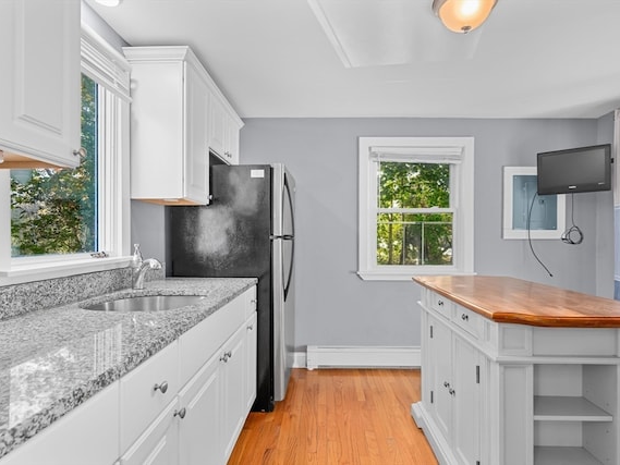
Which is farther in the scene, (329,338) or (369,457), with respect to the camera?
(329,338)

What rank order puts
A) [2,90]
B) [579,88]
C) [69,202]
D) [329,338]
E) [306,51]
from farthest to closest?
[329,338] → [579,88] → [306,51] → [69,202] → [2,90]

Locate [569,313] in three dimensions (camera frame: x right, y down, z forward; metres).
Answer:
(0.93, 0.29, 1.44)

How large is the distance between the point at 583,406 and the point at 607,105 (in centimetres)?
300

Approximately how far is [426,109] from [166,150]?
7.68ft

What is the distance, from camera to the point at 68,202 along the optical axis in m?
1.97

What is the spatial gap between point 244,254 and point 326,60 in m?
1.38

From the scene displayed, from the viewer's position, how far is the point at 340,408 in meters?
2.87

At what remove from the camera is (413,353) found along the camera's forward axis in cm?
379

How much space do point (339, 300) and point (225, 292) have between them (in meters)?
1.95

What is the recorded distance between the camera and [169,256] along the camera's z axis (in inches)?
111

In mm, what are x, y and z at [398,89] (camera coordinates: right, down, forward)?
(683, -1103, 3148)

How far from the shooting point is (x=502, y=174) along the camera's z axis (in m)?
3.86

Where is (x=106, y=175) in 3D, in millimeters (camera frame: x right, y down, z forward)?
(-1114, -310, 2251)

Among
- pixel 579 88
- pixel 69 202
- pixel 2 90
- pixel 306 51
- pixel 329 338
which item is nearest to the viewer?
pixel 2 90

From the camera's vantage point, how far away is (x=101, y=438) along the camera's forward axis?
849 millimetres

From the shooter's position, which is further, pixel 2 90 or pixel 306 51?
pixel 306 51

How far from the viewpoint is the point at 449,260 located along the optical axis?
13.0 feet

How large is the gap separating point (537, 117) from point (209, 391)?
12.3ft

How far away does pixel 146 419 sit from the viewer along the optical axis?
108 cm

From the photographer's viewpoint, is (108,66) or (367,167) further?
(367,167)

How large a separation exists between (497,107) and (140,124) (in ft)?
9.54

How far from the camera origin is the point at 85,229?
83.3 inches
